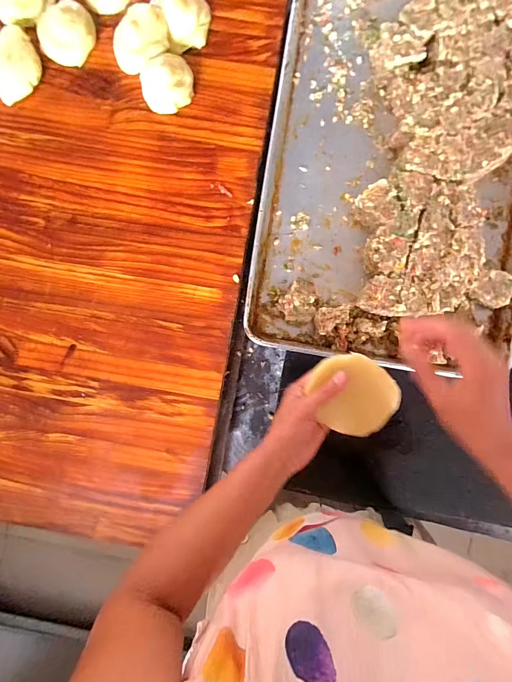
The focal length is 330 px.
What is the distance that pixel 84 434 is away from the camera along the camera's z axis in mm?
510

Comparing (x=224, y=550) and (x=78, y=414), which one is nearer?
(x=224, y=550)

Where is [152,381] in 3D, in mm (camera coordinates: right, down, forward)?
(-160, 62, 505)

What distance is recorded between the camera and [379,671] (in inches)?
8.53

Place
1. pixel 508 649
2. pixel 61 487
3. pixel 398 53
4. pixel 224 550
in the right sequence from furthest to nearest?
1. pixel 61 487
2. pixel 398 53
3. pixel 224 550
4. pixel 508 649

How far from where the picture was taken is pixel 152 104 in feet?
1.610

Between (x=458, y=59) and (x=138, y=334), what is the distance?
0.612 metres

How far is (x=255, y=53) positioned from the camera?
488 millimetres

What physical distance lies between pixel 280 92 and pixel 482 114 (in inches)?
11.44

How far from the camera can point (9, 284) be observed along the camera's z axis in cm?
52.3

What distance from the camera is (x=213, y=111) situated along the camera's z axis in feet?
1.615

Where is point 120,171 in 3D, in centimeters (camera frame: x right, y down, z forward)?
(-20.7, -26.0, 50.0)

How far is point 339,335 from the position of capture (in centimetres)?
50.8

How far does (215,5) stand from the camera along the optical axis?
1.599ft

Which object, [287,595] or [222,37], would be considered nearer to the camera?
[287,595]

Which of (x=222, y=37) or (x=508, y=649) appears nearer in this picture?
(x=508, y=649)

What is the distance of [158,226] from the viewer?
0.504 metres

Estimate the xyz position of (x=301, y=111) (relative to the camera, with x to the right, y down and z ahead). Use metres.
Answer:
(0.072, -0.369, 0.526)

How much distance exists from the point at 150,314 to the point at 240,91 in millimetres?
362

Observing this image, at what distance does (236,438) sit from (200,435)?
3.14 inches

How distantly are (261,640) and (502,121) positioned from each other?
2.176ft

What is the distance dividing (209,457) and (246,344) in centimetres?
19.1

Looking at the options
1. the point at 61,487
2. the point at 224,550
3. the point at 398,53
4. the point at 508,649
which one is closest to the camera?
the point at 508,649
